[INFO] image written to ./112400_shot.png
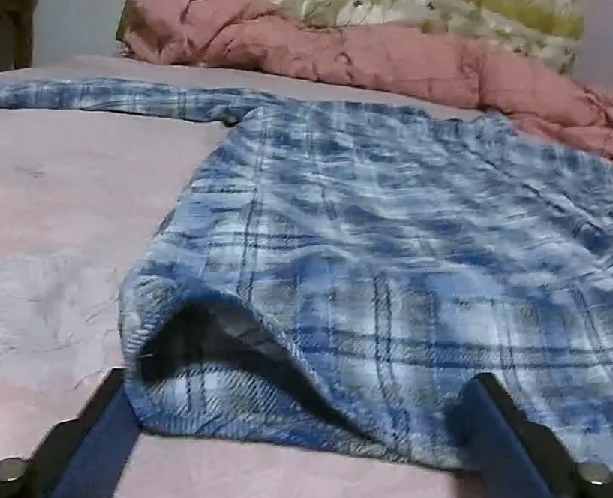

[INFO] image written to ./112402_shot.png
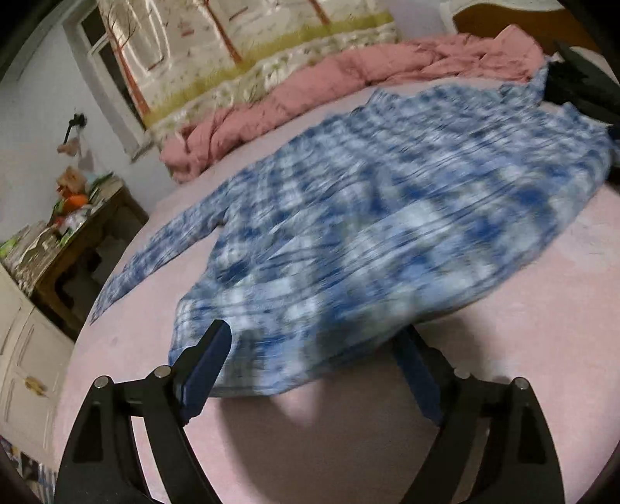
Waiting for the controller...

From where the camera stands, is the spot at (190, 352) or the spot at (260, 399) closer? The spot at (190, 352).
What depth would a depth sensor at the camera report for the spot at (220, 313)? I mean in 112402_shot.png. ~5.8 inches.
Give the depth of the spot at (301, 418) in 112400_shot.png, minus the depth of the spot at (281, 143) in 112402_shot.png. -18.6 inches.
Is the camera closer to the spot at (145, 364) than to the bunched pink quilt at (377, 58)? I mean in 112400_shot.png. Yes.
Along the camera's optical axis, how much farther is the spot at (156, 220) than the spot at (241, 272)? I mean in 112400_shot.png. ~2.0 inches.
